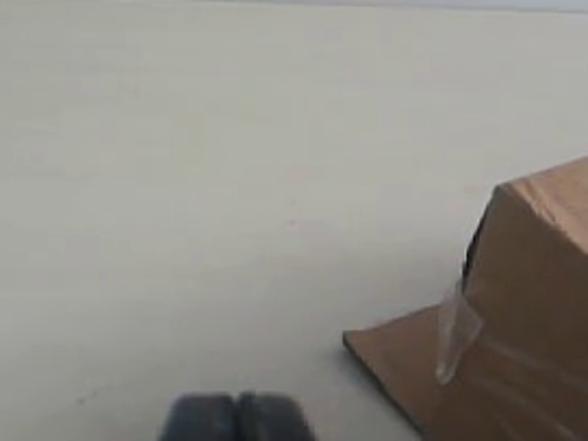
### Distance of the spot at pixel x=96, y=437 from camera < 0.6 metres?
Yep.

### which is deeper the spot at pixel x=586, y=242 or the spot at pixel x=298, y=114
The spot at pixel x=298, y=114.

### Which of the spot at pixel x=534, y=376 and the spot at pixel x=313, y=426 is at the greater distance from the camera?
The spot at pixel x=313, y=426.

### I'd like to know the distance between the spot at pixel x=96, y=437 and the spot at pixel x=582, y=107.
0.35 metres.

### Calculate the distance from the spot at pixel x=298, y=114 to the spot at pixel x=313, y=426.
0.22 metres.

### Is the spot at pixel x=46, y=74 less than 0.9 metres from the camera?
Yep.

